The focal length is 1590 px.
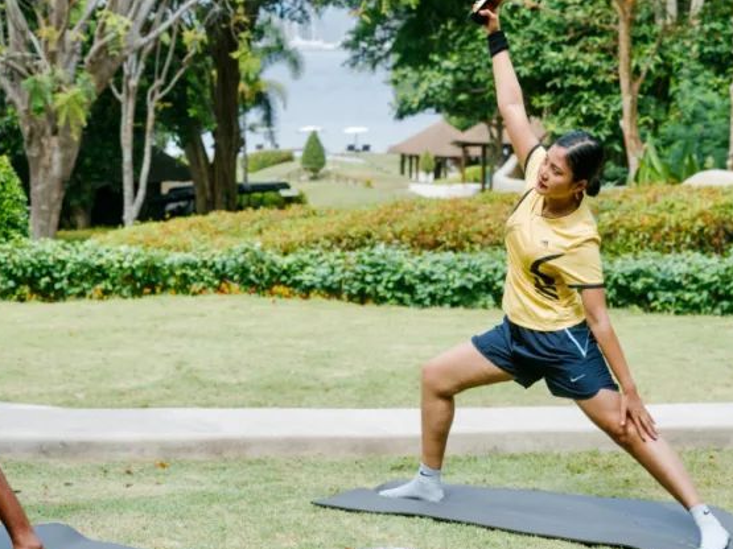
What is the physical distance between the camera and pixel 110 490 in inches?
296

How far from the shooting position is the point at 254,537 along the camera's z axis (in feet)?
21.2

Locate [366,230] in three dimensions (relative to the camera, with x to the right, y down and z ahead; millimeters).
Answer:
(-2, -484, 17380)

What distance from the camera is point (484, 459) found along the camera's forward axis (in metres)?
8.37

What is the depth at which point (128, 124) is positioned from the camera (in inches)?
1042

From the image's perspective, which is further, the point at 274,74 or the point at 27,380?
the point at 274,74

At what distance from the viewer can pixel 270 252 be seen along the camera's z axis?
54.4 feet

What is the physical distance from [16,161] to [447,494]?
25.7 metres

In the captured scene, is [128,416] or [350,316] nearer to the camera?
[128,416]

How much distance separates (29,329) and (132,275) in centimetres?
290

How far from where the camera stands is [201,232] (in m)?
18.4

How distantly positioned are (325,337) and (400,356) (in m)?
1.24

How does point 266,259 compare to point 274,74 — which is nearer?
point 266,259

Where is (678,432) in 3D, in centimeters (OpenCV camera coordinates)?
(167, 85, 871)

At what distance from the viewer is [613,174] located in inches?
1147

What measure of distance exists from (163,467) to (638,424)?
269cm

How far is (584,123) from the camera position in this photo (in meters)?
29.2

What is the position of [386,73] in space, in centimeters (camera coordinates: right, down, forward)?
(55, -563, 4436)

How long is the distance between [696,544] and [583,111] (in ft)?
75.9

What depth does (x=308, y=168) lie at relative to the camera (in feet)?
234

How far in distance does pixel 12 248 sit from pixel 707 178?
28.3 feet

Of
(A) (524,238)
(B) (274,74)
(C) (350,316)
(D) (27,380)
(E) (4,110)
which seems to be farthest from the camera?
(B) (274,74)

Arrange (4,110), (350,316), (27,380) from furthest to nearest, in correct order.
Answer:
(4,110) → (350,316) → (27,380)
